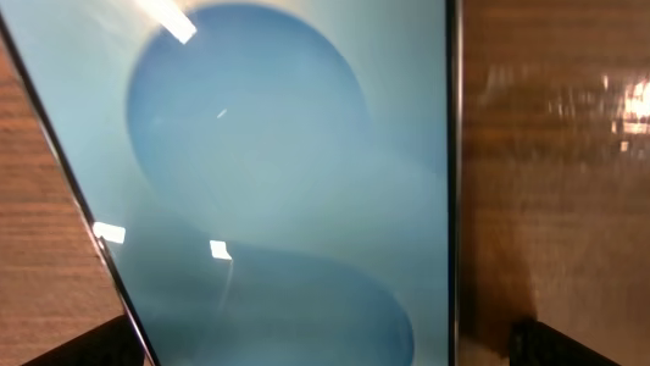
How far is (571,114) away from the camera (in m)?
0.072

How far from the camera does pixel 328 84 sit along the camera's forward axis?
0.071 metres

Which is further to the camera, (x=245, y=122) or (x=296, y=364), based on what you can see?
(x=296, y=364)

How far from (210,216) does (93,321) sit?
0.045m

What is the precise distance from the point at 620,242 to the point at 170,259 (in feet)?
0.323

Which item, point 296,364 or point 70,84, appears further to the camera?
point 296,364

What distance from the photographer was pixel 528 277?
87 mm

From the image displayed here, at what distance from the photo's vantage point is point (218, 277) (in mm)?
88

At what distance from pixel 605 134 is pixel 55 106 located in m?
0.104

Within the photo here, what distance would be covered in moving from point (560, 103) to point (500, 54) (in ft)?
0.050

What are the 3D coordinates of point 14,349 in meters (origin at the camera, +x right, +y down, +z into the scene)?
(-0.080, 0.043, 0.101)

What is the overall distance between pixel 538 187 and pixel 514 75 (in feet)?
0.078

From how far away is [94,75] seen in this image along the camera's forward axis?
0.236 feet

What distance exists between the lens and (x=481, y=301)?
90mm

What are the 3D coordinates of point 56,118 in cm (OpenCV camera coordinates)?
(-5.1, -1.2, 7.6)

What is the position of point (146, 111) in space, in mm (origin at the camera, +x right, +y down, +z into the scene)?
(-33, -13, 74)

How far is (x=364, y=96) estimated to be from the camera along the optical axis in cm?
7.2

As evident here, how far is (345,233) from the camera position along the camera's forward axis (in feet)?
0.270

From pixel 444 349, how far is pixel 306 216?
49mm

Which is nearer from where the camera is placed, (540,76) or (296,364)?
(540,76)

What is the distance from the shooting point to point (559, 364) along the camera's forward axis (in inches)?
3.05
